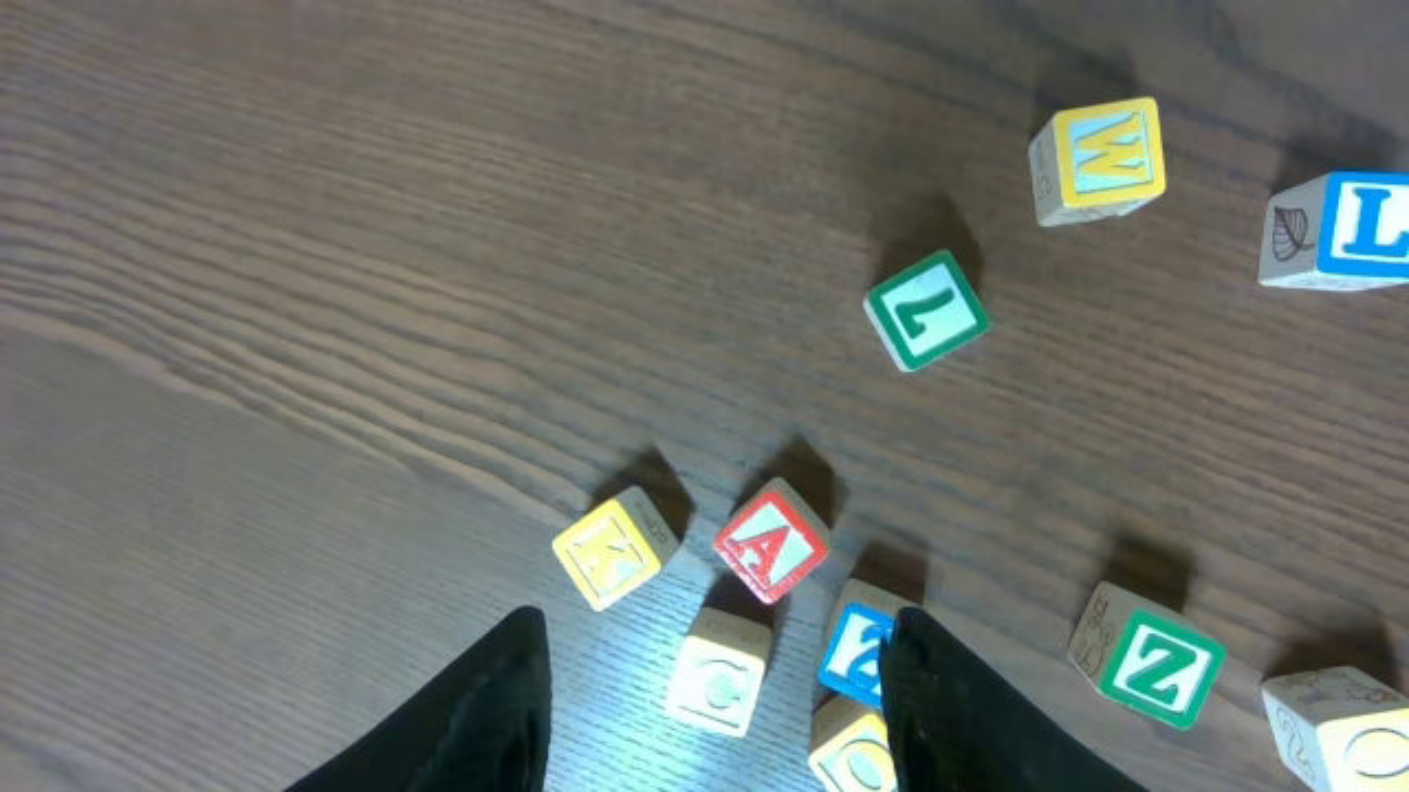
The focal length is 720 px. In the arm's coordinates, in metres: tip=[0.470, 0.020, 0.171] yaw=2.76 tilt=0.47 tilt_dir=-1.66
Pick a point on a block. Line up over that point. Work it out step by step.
Block: pixel (1141, 652)
Going straight down, the gripper lands at: (771, 497)
Gap right in the image ≈ 0.116 m
Gap up in the image ≈ -0.046 m
Image right, in the arm's axes = (cos(yaw), sin(yaw)) = (cos(2.76), sin(2.76)) = (-0.928, 0.372)
Image up, in the arm's axes = (-sin(yaw), cos(yaw)) = (-0.372, -0.928)
Move = gap right · image right + gap up · image up = 0.116 · (-0.928, 0.372) + (-0.046) · (-0.372, -0.928) = (-0.091, 0.086) m
New position = tip + move = (0.470, 0.020) + (-0.091, 0.086) = (0.379, 0.106) m
Length of the move = √((-0.091)² + 0.086²) = 0.125 m
Already lined up (within 0.02 m)? 0.125 ≥ 0.02, so no
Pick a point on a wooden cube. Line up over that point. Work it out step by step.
Wooden cube: pixel (712, 700)
Going straight down, the gripper lands at: (771, 497)
Gap right in the image ≈ -0.020 m
Gap up in the image ≈ -0.072 m
Image right, in the arm's axes = (cos(yaw), sin(yaw)) = (cos(2.76), sin(2.76)) = (-0.928, 0.372)
Image up, in the arm's axes = (-sin(yaw), cos(yaw)) = (-0.372, -0.928)
Move = gap right · image right + gap up · image up = -0.020 · (-0.928, 0.372) + (-0.072) · (-0.372, -0.928) = (0.045, 0.059) m
New position = tip + move = (0.470, 0.020) + (0.045, 0.059) = (0.515, 0.079) m
Length of the move = √(0.045² + 0.059²) = 0.074 m
Already lined up (within 0.02 m)? 0.074 ≥ 0.02, so no
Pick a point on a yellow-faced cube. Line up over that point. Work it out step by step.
Yellow-faced cube: pixel (613, 548)
Going straight down, the gripper lands at: (771, 497)
Gap right in the image ≈ -0.056 m
Gap up in the image ≈ -0.020 m
Image right, in the arm's axes = (cos(yaw), sin(yaw)) = (cos(2.76), sin(2.76)) = (-0.928, 0.372)
Image up, in the arm's axes = (-sin(yaw), cos(yaw)) = (-0.372, -0.928)
Move = gap right · image right + gap up · image up = -0.056 · (-0.928, 0.372) + (-0.020) · (-0.372, -0.928) = (0.059, -0.002) m
New position = tip + move = (0.470, 0.020) + (0.059, -0.002) = (0.529, 0.018) m
Length of the move = √(0.059² + (-0.002)²) = 0.059 m
Already lined up (within 0.02 m)? 0.059 ≥ 0.02, so no
